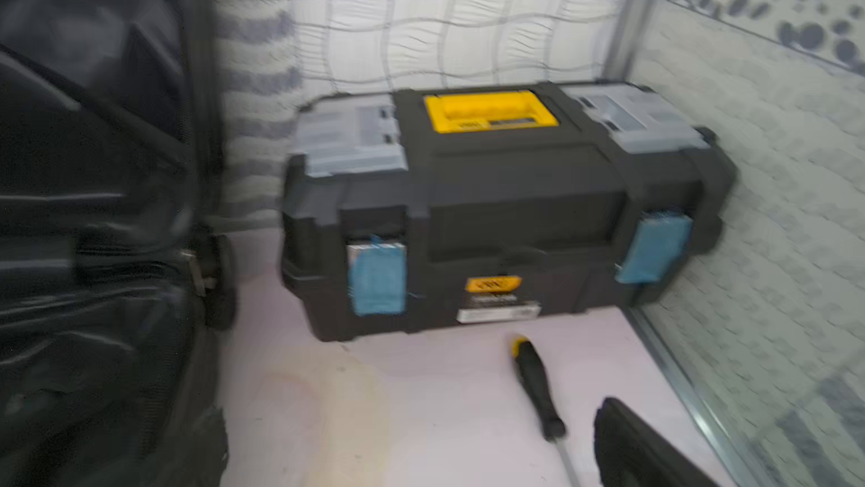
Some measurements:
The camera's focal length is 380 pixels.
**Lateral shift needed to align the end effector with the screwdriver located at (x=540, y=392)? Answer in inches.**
Right 4.8 in

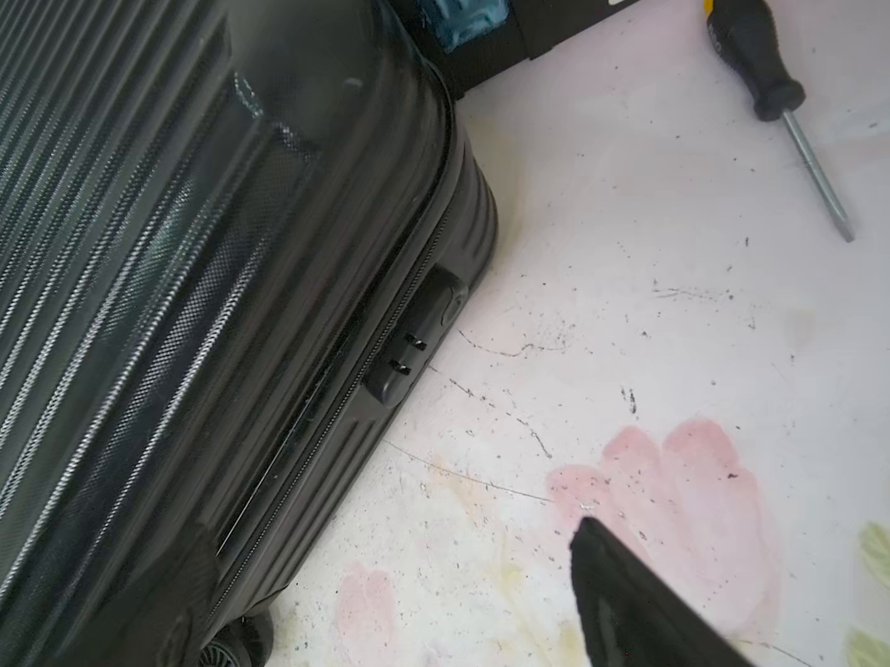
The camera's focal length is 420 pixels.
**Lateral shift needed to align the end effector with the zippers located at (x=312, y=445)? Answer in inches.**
Left 1.6 in

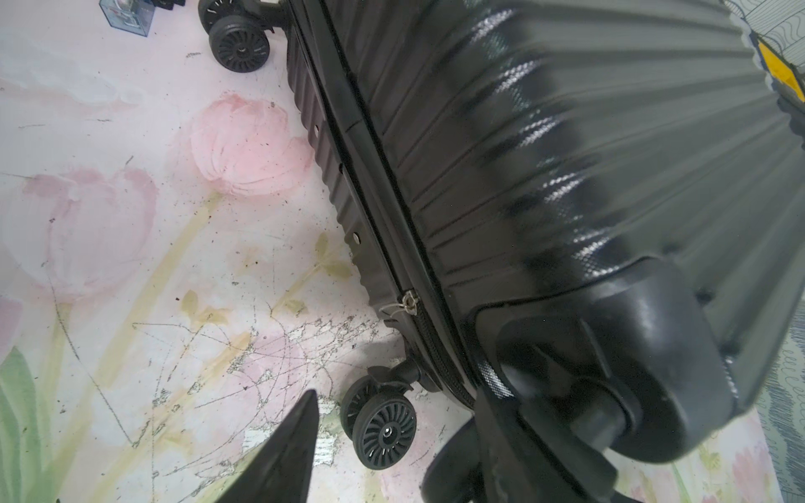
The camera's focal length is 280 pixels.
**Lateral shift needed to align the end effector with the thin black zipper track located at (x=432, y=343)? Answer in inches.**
Right 0.8 in

